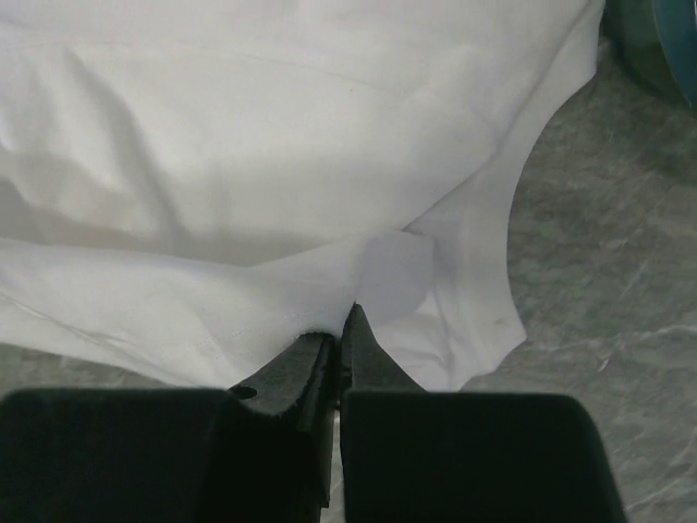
Operator: What's the camera's distance to point (327, 177)? Report lengths in cm. Number only.
Robot: 21.0
Operator: Point (334, 227) is how far from the camera? Report lengths in cm. Number only.
Robot: 21.9
Operator: depth from camera for point (419, 268)
Report lengths in cm. Number only.
Robot: 22.9
Operator: Can you tell how far point (49, 257) is from the camera? Report lengths in cm. Number only.
Robot: 19.3
Operator: the camera and point (142, 229) less than 8 cm apart?
Robot: no
Operator: I'd like the distance from the camera to point (581, 227). Report lengths in cm. Number only.
Robot: 24.1
